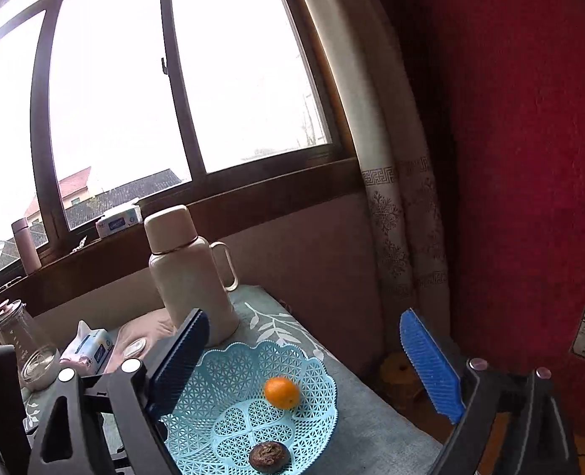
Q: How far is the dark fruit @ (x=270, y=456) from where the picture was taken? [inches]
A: 6.8
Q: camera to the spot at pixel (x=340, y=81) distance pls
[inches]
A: 28.8
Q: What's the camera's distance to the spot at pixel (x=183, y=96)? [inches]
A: 26.9
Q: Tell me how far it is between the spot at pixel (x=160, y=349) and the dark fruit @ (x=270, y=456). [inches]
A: 7.4
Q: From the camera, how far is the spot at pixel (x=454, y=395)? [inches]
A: 2.2
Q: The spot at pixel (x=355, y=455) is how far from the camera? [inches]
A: 6.8
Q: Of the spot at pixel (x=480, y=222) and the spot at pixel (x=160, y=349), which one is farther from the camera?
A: spot at pixel (x=480, y=222)
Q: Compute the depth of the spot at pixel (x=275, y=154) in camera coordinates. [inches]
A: 33.8
